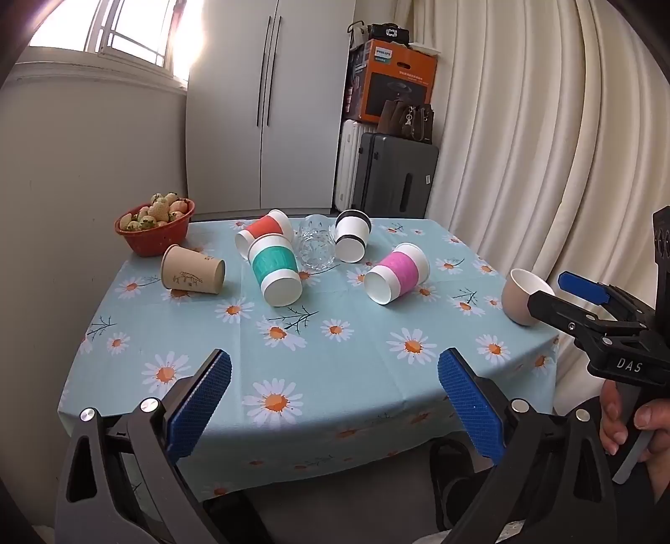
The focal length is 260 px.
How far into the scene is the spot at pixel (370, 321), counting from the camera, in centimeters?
About 36 cm from the camera.
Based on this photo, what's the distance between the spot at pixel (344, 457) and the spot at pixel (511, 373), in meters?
0.29 m or so.
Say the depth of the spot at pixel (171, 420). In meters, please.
Depth: 0.06 m.
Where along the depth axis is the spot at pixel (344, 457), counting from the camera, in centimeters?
That's 32 cm.
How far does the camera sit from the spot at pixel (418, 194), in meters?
1.36 m or so.
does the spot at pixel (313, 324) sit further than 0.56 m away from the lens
No
